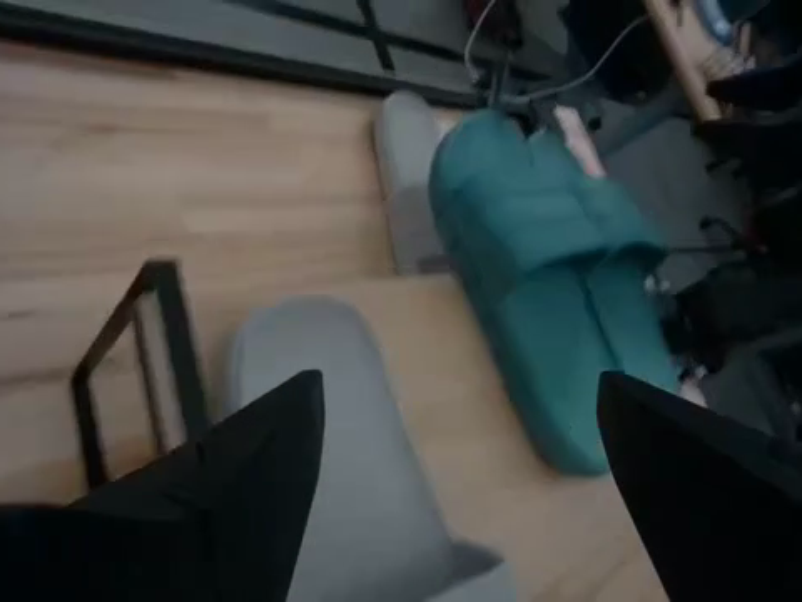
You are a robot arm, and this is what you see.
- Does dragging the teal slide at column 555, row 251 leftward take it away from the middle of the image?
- No.
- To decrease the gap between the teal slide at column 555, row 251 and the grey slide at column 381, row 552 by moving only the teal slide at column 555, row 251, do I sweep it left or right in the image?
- Left.
